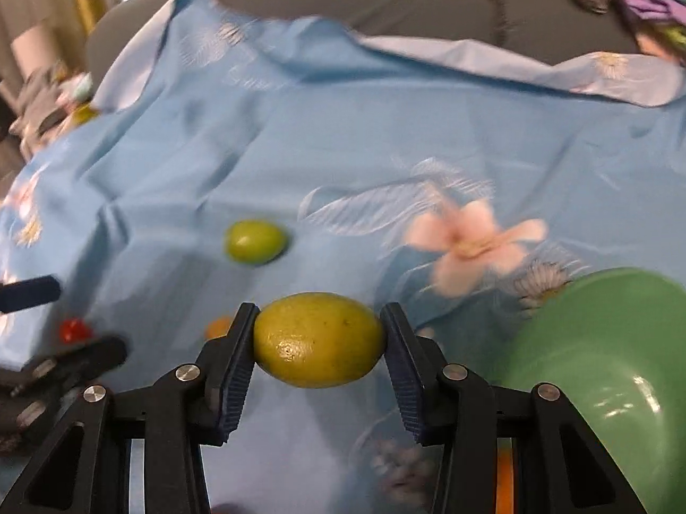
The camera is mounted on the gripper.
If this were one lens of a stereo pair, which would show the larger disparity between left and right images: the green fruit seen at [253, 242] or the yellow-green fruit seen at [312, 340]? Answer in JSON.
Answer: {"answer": "the yellow-green fruit"}
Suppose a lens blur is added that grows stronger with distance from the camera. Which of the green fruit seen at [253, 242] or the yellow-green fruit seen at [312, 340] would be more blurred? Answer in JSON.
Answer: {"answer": "the green fruit"}
